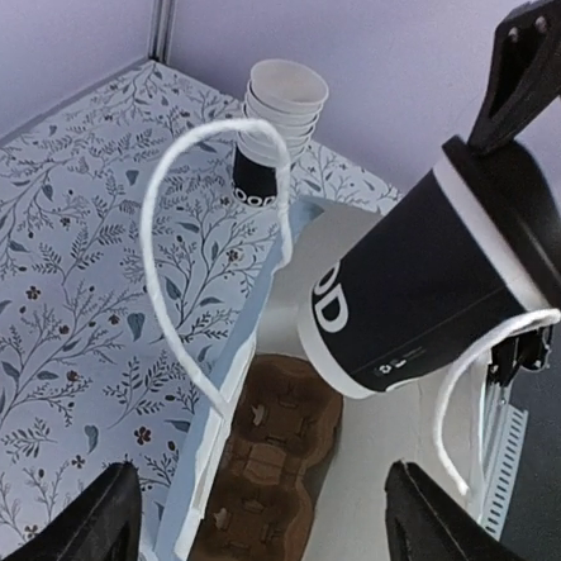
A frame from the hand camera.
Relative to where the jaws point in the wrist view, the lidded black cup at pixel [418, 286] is 14 mm up.
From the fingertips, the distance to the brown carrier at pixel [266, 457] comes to 283 mm.
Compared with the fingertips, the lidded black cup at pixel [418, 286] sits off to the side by 58 mm to the right.
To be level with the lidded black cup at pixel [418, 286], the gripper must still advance 74 mm.
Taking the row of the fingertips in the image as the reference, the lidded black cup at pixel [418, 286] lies above it.
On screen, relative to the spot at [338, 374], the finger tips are lower.
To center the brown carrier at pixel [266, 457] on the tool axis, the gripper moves 3 mm to the right and 215 mm down.
